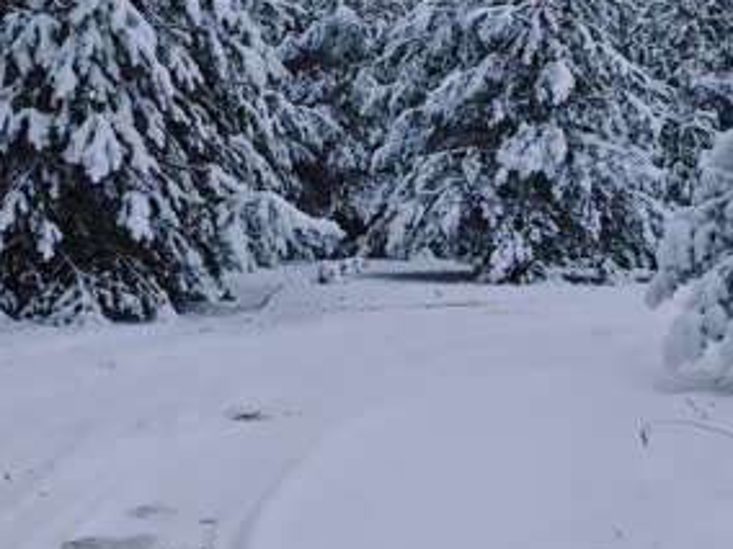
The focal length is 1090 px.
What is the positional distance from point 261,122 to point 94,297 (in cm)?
315

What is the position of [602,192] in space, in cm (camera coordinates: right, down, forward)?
(379, -138, 1814)

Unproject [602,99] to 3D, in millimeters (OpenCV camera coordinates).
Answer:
(3847, -2925, 18239)

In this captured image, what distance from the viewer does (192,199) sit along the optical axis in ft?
38.3

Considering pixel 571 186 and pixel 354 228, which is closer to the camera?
pixel 571 186

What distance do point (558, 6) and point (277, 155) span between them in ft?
23.5

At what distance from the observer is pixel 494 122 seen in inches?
701

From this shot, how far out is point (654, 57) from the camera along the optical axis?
28.3 metres

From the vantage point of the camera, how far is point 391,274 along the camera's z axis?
18925mm

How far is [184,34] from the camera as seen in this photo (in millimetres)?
11875

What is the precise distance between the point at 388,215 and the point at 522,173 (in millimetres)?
2721

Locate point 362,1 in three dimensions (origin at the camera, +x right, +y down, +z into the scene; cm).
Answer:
(-13, -649, 2545)

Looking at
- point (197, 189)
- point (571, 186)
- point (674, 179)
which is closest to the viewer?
point (197, 189)

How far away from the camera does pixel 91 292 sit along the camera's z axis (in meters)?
10.9

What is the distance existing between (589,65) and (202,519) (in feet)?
48.5

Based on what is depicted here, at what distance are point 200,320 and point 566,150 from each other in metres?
8.03

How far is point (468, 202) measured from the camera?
706 inches

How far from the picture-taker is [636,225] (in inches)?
733

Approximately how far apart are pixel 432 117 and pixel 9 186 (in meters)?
9.13

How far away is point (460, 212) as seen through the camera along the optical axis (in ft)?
57.5

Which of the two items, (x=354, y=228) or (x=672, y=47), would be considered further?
(x=672, y=47)

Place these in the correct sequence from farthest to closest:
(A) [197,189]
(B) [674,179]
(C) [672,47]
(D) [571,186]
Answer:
(C) [672,47], (B) [674,179], (D) [571,186], (A) [197,189]

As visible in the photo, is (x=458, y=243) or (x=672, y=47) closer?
(x=458, y=243)
